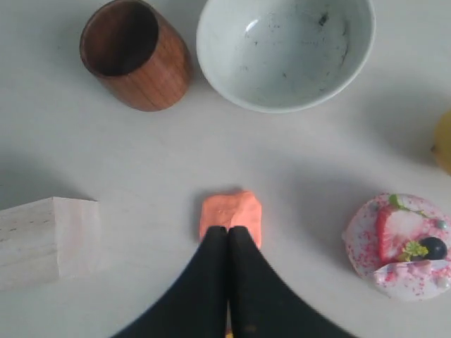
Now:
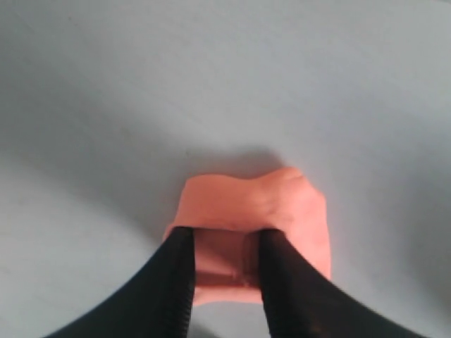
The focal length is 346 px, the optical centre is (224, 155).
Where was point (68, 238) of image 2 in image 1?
[147, 227]
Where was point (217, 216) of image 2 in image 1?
[214, 200]
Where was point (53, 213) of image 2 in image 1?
[141, 215]
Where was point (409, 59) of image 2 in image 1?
[290, 134]
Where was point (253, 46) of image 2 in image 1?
[228, 134]
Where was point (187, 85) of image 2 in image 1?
[202, 151]
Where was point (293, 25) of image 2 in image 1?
[243, 125]
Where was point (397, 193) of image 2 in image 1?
[295, 190]
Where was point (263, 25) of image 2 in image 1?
[232, 126]
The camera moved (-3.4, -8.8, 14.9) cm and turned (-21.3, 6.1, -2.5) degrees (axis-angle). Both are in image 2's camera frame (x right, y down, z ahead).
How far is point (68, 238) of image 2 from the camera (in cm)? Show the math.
In image 1: (147, 227)
Lens distortion: small
Without the rotation = (147, 227) rotated by (21.3, -6.1, 2.5) degrees = (107, 93)
Parallax in y = 93 - 238 = -145 px
Pixels from centre = 93 - 155 = -62 px
Depth = (focal length * move down - pixels from centre * move ahead) / parallax = (346 * (-8.8) - (-62) * 14.9) / (-145) = (-3044.8 - (-923.8)) / (-145) = -2121 / (-145) = 14.6 cm
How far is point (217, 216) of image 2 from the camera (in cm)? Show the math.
In image 1: (214, 200)
Lens distortion: small
Without the rotation = (214, 200) rotated by (21.3, -6.1, 2.5) degrees = (177, 68)
Parallax in y = 68 - 216 = -148 px
Pixels from centre = 68 - 155 = -87 px
Depth = (focal length * move down - pixels from centre * move ahead) / parallax = (346 * (-8.8) - (-87) * 14.9) / (-148) = (-3044.8 - (-1296.3)) / (-148) = -1748.5 / (-148) = 11.8 cm
